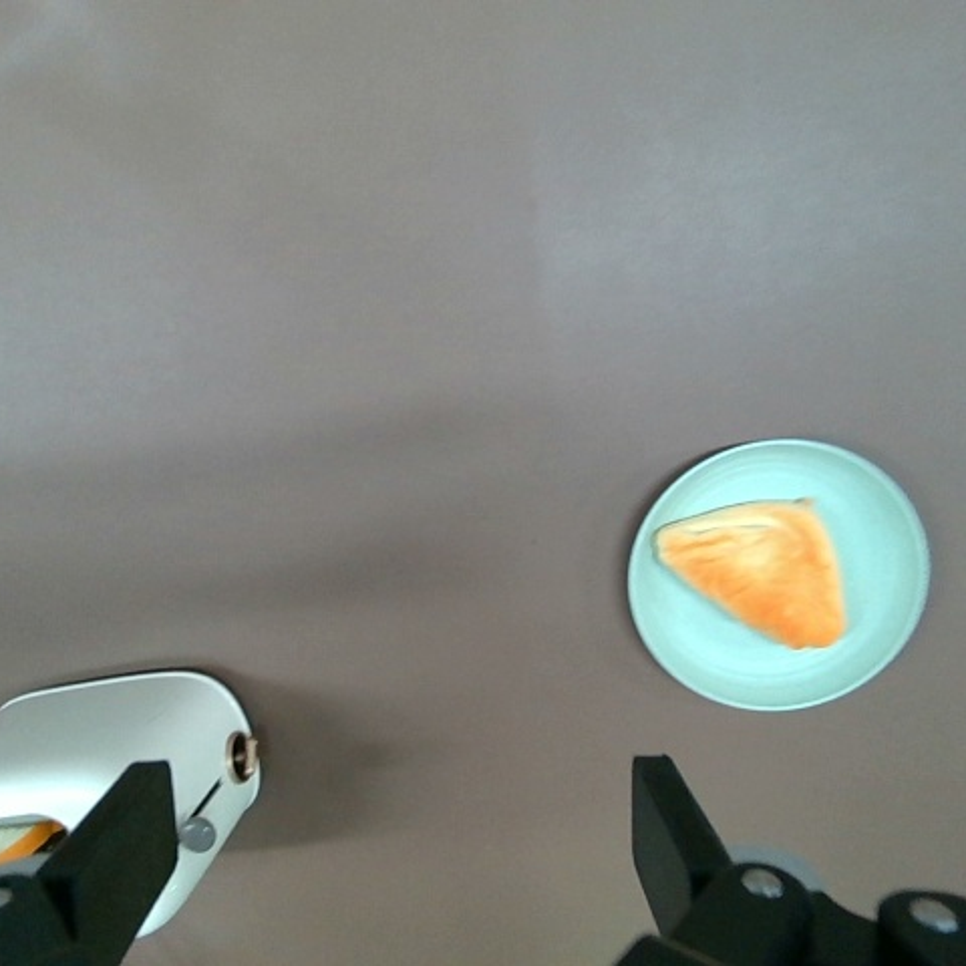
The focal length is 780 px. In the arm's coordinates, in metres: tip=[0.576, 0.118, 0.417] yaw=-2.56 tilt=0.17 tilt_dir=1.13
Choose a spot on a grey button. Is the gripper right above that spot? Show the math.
Grey button: pixel (198, 832)
Where the gripper would land: (532, 433)
Error right in the picture ~ -0.205 m
Error up in the picture ~ -0.237 m
Picture right, in the arm's axes = (cos(yaw), sin(yaw)) = (cos(-2.56), sin(-2.56)) = (-0.836, -0.549)
Picture up, in the arm's axes = (-sin(yaw), cos(yaw)) = (0.549, -0.836)
Move = error right * picture right + error up * picture up = -0.205 * (-0.836, -0.549) + (-0.237) * (0.549, -0.836) = (0.041, 0.311) m
Target = tip + move = (0.576, 0.118) + (0.041, 0.311) = (0.617, 0.429) m
Length of the move = sqrt(0.041**2 + 0.311**2) = 0.314 m
Lined up (within 0.02 m)? 0.314 >= 0.02, so no
